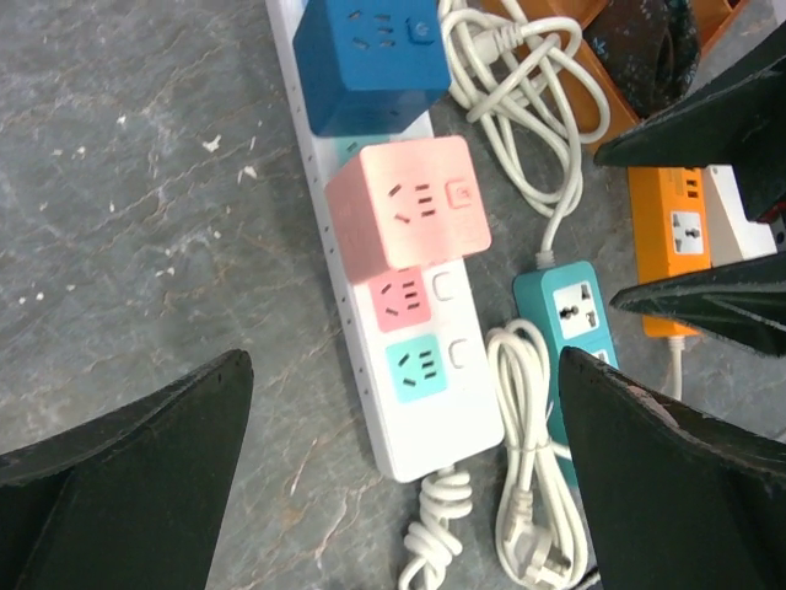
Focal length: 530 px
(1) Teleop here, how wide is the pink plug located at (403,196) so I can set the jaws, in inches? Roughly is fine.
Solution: 3
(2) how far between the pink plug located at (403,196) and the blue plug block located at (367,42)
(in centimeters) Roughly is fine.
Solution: 7
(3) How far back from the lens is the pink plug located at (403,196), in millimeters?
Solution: 247
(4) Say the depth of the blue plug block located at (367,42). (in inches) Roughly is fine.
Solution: 10
